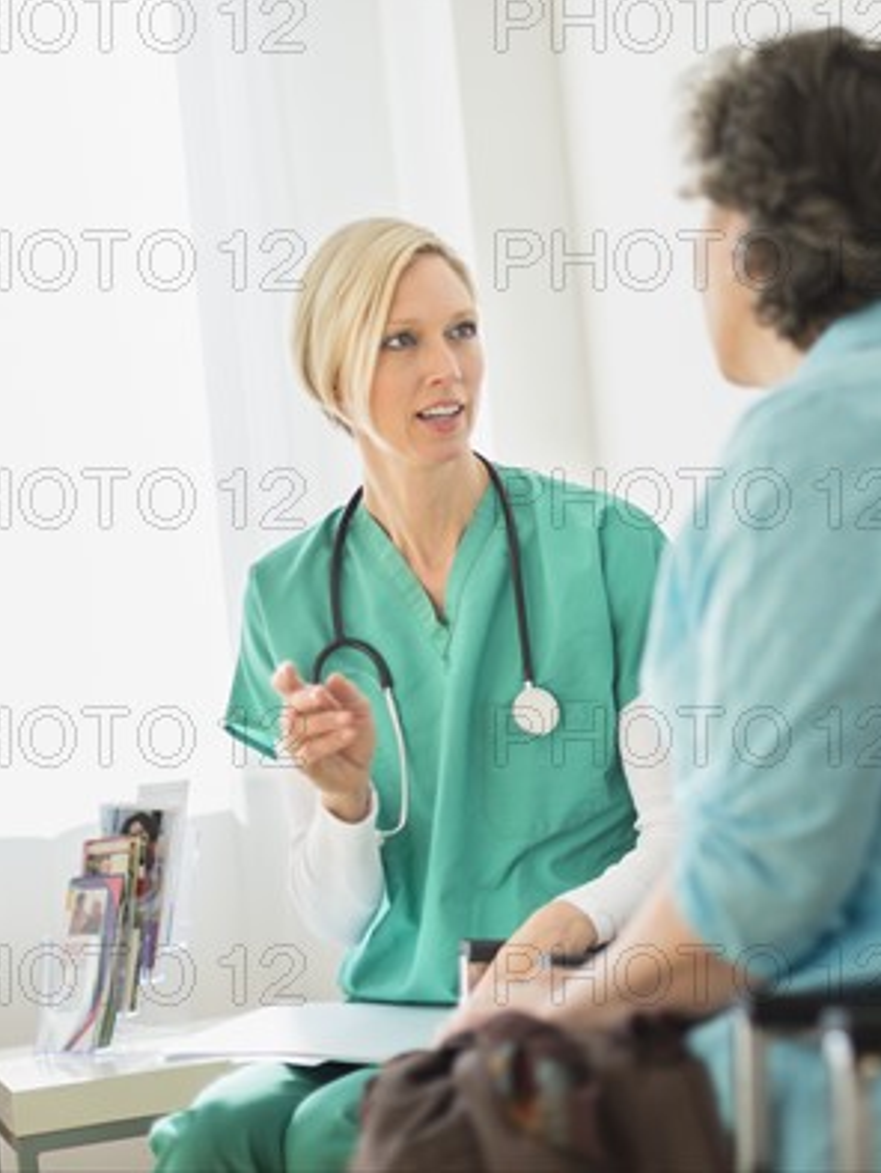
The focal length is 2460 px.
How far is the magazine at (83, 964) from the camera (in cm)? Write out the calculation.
Opposite edges: (86, 874), (73, 1054)
Actual size ≈ 20.5 cm
Apparent size = √((86 − 73)² + (1054 − 874)²) = 180 px
Depth = focal length × actual size / apparent size = 2460 × 20.5 / 180 = 280.2 cm
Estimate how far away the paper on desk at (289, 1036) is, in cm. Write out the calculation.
Opposite edges: (176, 1036), (439, 1036)
Actual size ≈ 23.0 cm
Apparent size = 439 − 176 = 263 px
Depth = focal length × actual size / apparent size = 2460 × 23.0 / 263 = 215.1 cm
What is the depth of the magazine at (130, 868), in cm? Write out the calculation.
Opposite edges: (120, 834), (120, 1015)
Actual size ≈ 20.5 cm
Apparent size = 1015 − 834 = 181 px
Depth = focal length × actual size / apparent size = 2460 × 20.5 / 181 = 278.6 cm
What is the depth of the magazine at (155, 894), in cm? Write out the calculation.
Opposite edges: (160, 781), (140, 982)
Actual size ≈ 23.1 cm
Apparent size = √((160 − 140)² + (982 − 781)²) = 202 px
Depth = focal length × actual size / apparent size = 2460 × 23.1 / 202 = 281.3 cm
